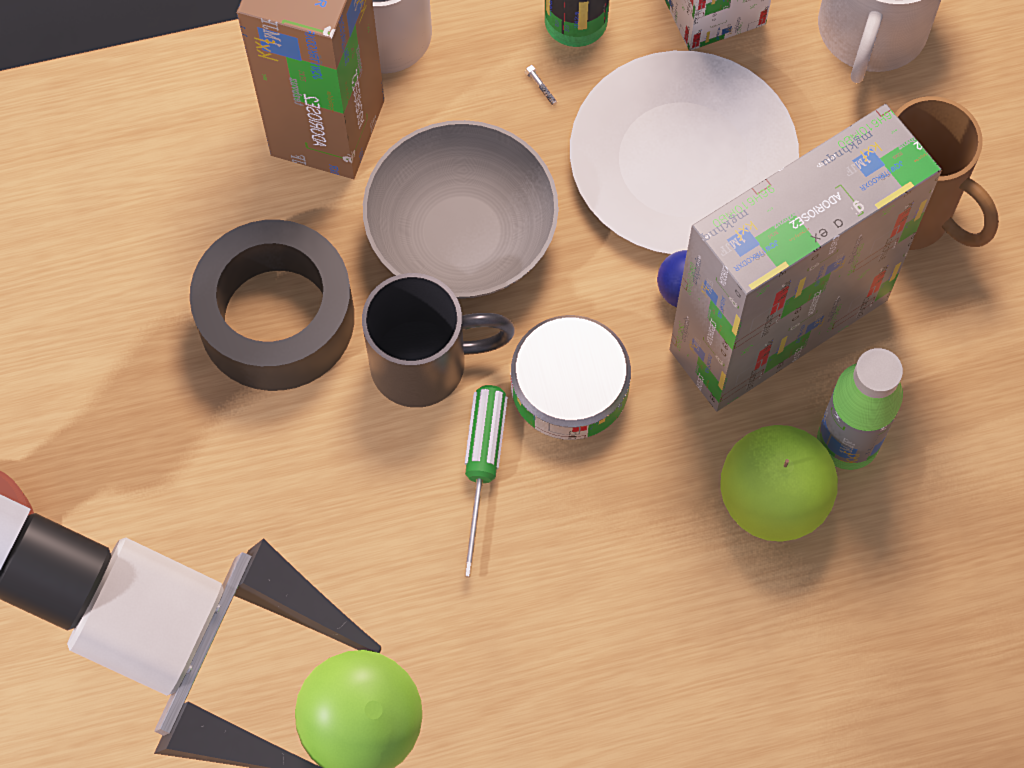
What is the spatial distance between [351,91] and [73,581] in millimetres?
539

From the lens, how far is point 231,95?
1587 mm

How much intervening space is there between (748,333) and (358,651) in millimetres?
411

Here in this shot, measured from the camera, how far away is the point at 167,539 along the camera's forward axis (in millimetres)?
1460

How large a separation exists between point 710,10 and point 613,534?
402 mm

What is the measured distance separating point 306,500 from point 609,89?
0.39 m

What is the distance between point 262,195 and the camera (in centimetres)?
155.6

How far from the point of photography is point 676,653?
142.9 cm

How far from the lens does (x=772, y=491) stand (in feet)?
4.58

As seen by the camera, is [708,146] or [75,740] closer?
[75,740]

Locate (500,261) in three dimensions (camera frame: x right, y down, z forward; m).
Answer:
(-0.008, -0.090, 1.531)

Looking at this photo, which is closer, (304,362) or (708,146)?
(304,362)

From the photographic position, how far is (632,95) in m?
1.57

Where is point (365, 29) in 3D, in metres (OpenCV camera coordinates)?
(-0.102, -0.247, 1.455)

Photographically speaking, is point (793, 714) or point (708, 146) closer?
point (793, 714)

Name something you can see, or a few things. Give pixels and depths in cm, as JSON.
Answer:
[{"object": "plate", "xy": [676, 144], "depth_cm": 156.6}, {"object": "bottle", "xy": [862, 409], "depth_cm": 137.9}]

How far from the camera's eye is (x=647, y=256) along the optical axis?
153.7cm

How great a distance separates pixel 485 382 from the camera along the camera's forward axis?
59.12 inches
